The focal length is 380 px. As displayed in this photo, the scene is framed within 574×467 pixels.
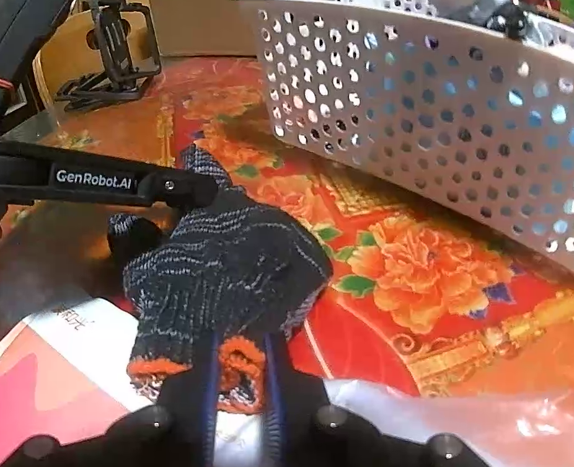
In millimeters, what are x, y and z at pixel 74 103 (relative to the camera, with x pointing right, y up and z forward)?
(-270, 171, 416)

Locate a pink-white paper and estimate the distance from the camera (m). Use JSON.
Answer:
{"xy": [40, 375], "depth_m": 0.128}

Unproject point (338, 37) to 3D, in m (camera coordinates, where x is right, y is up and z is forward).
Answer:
(0.032, 0.111, 0.196)

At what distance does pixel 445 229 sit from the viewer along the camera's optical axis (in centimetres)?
22.7

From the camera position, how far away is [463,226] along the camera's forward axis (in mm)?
228

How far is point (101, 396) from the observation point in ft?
0.393

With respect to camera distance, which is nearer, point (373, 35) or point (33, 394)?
point (33, 394)

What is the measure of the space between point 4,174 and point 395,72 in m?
0.189

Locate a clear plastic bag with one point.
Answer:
(493, 443)

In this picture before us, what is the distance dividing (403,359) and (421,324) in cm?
2.3

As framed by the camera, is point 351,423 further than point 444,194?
No

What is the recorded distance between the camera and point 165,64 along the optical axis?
52.8 cm

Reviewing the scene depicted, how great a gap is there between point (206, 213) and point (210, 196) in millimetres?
13

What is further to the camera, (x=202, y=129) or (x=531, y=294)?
(x=202, y=129)

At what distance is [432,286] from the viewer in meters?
0.194

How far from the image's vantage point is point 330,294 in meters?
0.194

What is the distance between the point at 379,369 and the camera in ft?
0.526

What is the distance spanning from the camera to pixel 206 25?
0.494 m

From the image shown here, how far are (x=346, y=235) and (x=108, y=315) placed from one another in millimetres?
140
